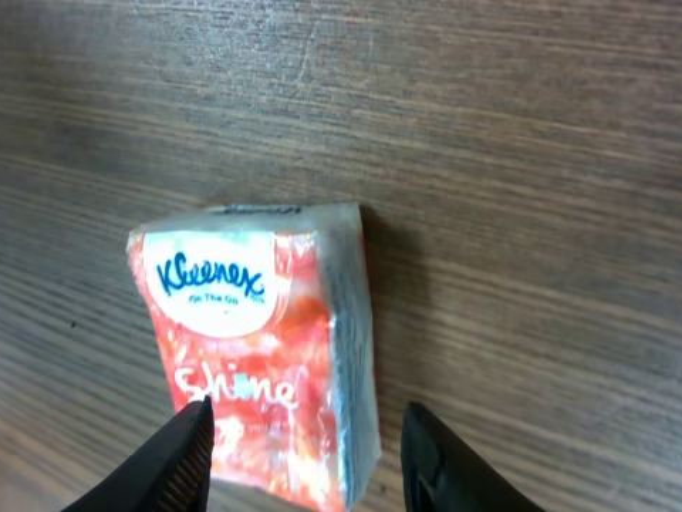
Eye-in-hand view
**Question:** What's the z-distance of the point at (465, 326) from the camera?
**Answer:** 11.2cm.

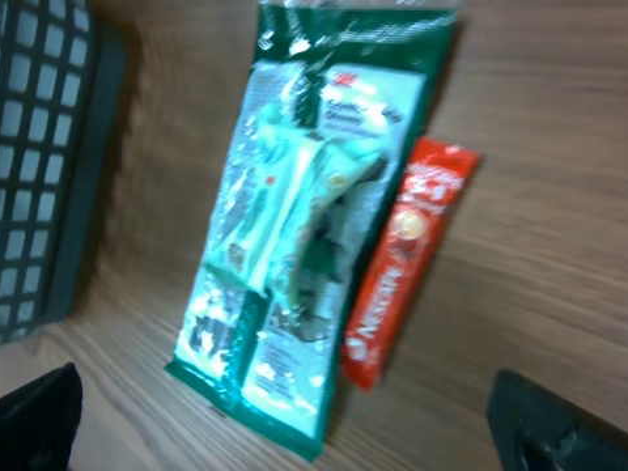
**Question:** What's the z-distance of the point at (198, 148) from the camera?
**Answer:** 35.2cm.

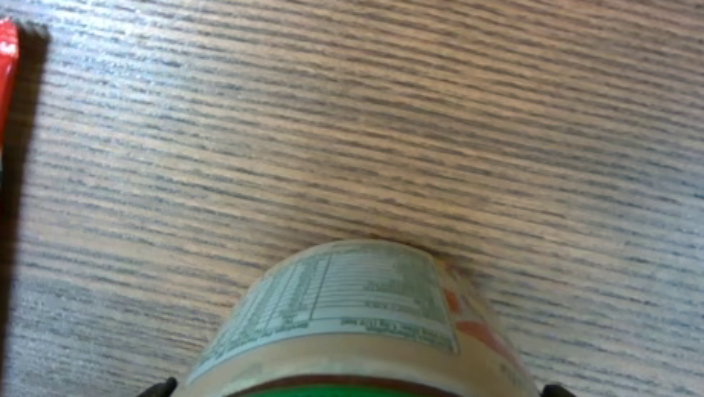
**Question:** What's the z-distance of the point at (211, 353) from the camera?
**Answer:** 7.7cm.

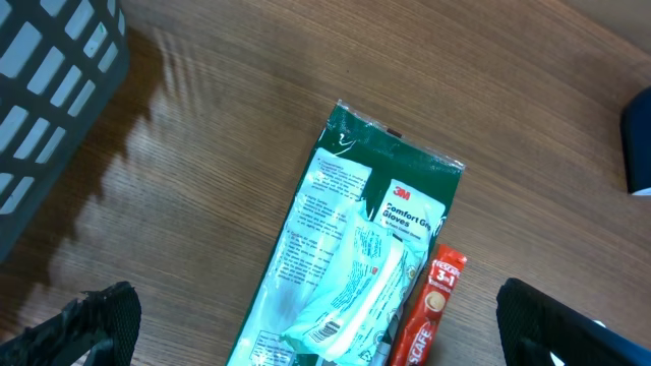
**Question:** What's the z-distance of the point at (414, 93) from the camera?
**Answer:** 33.1cm.

